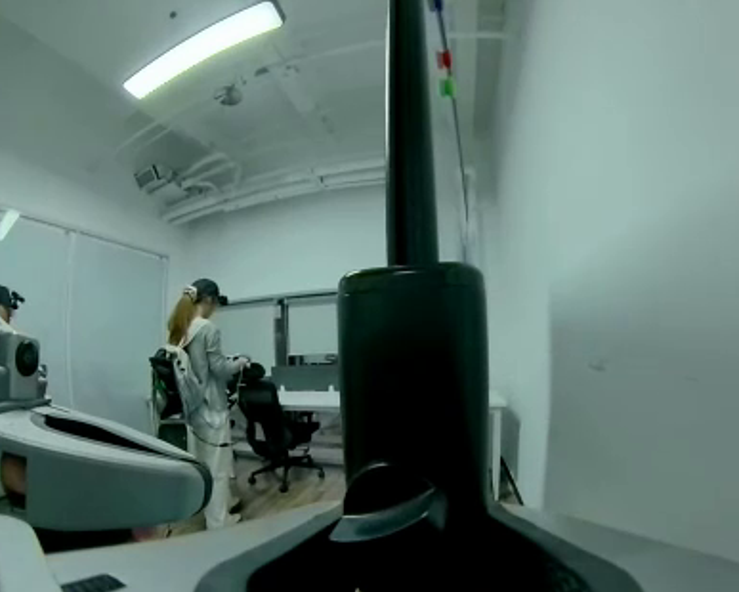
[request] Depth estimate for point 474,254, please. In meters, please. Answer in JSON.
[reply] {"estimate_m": 2.61}
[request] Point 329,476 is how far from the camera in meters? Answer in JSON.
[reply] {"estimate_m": 2.25}
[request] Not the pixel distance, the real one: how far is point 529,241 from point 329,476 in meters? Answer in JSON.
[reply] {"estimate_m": 2.45}
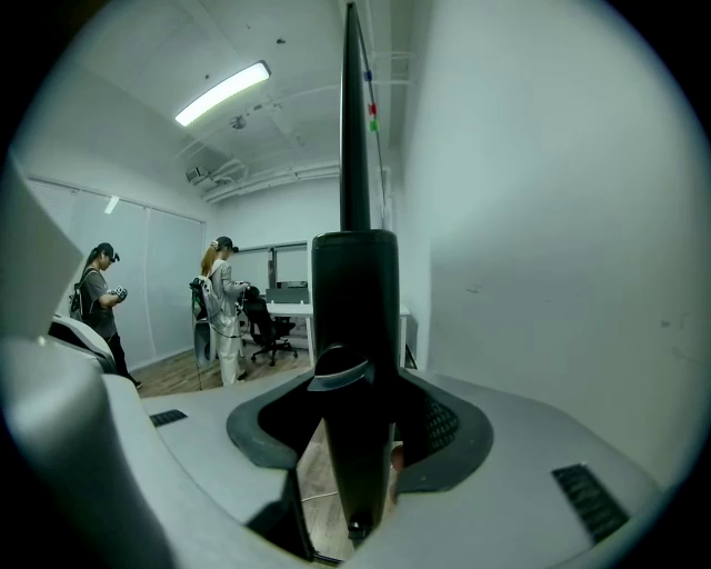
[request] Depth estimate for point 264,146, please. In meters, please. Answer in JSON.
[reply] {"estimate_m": 2.27}
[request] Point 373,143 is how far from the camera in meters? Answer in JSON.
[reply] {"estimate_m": 2.28}
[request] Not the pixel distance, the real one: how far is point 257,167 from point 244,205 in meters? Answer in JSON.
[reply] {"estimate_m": 0.83}
